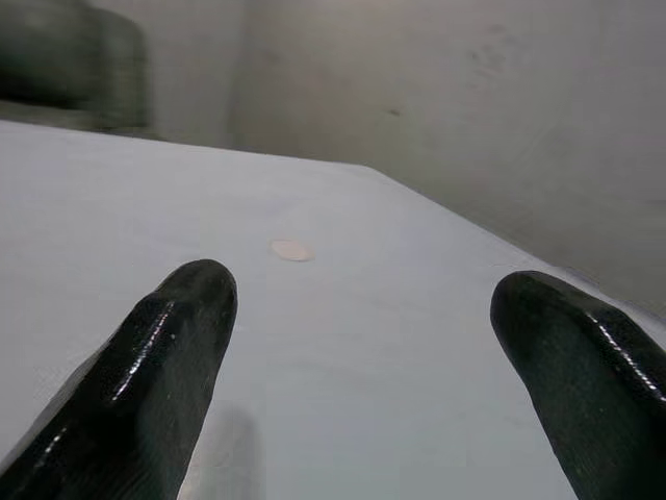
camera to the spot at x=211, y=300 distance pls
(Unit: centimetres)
Approximately 8.5 centimetres
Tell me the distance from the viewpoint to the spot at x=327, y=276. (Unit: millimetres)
Approximately 399 millimetres
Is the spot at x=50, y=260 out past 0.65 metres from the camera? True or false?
False
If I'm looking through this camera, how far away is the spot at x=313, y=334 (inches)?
Approximately 12.2 inches
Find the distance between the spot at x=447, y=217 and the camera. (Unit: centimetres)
Approximately 79.1 centimetres
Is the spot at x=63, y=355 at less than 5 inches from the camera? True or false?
False
